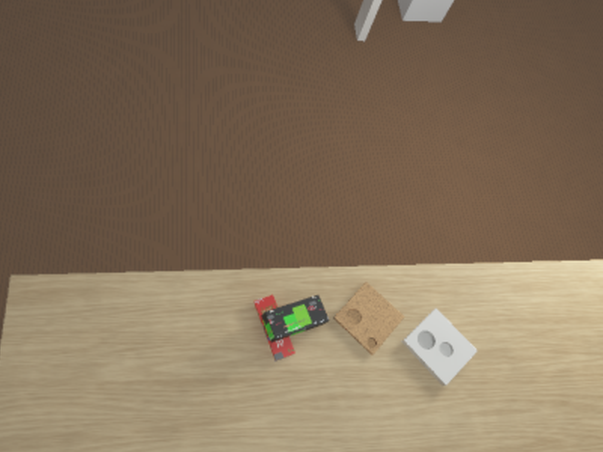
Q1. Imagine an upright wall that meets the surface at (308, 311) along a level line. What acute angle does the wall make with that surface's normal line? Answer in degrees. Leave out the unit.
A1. 10

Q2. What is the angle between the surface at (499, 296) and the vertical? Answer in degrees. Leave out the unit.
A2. 90

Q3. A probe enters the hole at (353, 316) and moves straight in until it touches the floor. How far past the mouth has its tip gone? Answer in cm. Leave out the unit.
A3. 0.6

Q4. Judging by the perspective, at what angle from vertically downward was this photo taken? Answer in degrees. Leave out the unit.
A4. 24

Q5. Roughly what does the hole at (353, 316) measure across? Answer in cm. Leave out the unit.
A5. 3.0

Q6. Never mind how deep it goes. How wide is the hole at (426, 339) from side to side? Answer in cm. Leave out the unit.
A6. 3.3

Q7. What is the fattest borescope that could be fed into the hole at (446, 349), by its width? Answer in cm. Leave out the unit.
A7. 2.6

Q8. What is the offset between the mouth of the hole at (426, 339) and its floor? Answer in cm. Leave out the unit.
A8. 1.3

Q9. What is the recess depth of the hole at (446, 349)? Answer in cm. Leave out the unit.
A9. 0.9

